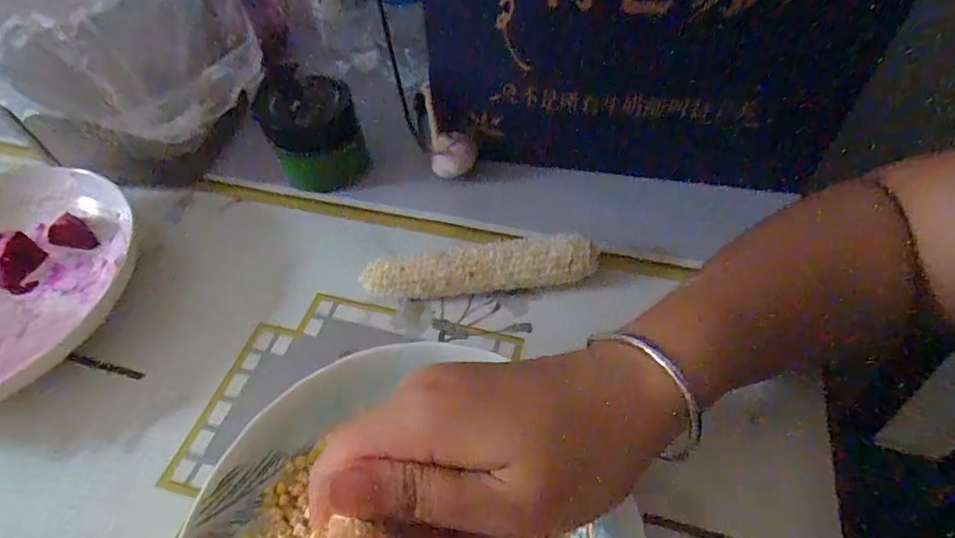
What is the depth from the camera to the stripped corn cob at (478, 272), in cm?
33.3
